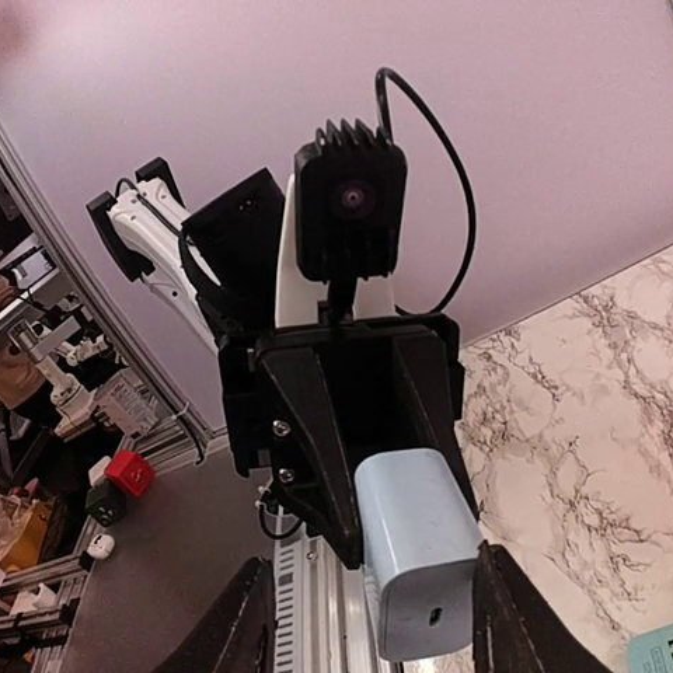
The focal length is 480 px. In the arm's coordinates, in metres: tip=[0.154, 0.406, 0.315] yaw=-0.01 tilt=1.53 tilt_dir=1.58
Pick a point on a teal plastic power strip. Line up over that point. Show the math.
Teal plastic power strip: pixel (663, 651)
Spot straight below the gripper: (387, 599)
Gap right in the picture ≈ 0.092 m
Gap up in the picture ≈ 0.044 m, ignoring height (the point only appears below the landing spot because of the viewpoint)
Picture right, in the arm's axes = (cos(yaw), sin(yaw)) = (cos(-0.01), sin(-0.01)) = (1.000, -0.010)
Picture up, in the arm's axes = (-sin(yaw), cos(yaw)) = (0.010, 1.000)
Move = gap right × picture right + gap up × picture up = 0.092 × (1.000, -0.010) + 0.044 × (0.010, 1.000) = (0.092, 0.043) m
New position = tip + move = (0.154, 0.406) + (0.092, 0.043) = (0.246, 0.449) m
Length of the move = √(0.092² + 0.043²) = 0.102 m
Already lined up (within 0.02 m)? 0.102 ≥ 0.02, so no
